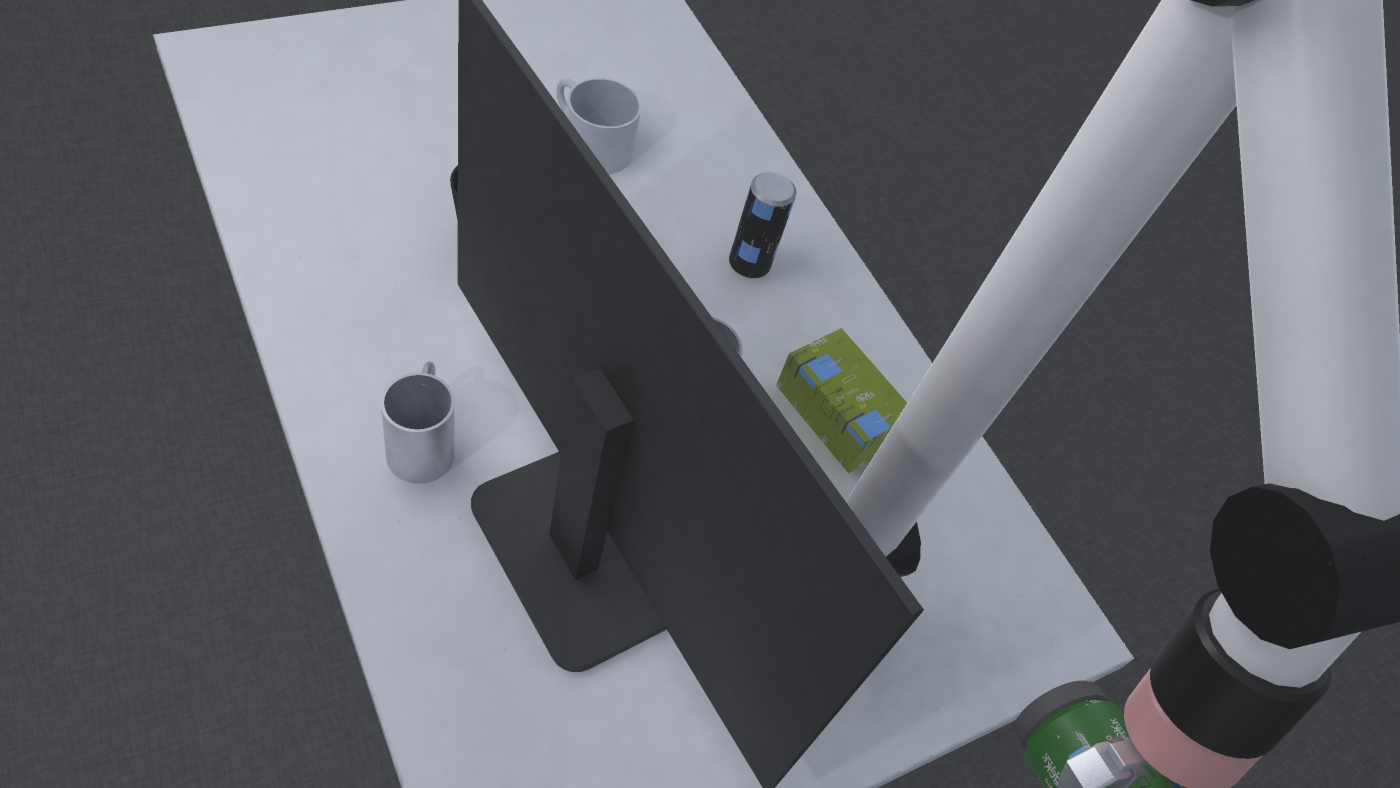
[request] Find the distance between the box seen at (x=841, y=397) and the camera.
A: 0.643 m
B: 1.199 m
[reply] B
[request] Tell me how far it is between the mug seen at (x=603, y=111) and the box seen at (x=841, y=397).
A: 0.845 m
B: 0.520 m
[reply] B
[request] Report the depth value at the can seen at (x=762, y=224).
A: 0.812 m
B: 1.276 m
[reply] B
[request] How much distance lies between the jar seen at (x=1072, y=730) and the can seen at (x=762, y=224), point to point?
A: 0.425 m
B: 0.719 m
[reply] B
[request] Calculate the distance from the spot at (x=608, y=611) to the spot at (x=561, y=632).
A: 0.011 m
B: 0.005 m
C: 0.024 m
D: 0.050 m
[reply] D
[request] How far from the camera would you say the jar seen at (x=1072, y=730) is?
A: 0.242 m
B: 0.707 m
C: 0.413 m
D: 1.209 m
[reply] B
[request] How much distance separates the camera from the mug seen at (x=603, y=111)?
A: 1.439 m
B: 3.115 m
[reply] A
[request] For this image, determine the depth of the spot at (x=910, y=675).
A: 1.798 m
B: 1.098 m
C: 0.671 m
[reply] B
